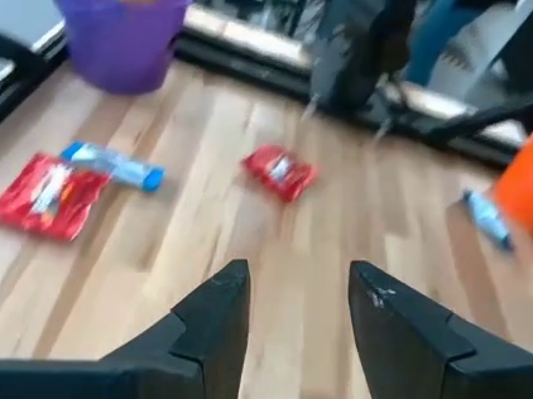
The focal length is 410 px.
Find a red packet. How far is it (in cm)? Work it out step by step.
Pixel: (43, 205)
Opposite edges: (11, 183), (88, 212)
Size in pixels = √((88 - 11)² + (212 - 183)²) = 82 px
Actual size ≈ 6.9 cm
Depth = focal length · actual size / size in pixels = 410 · 6.9 / 82 = 34.5 cm
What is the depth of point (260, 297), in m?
0.354
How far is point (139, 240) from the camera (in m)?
0.353
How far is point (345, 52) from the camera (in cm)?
54.6
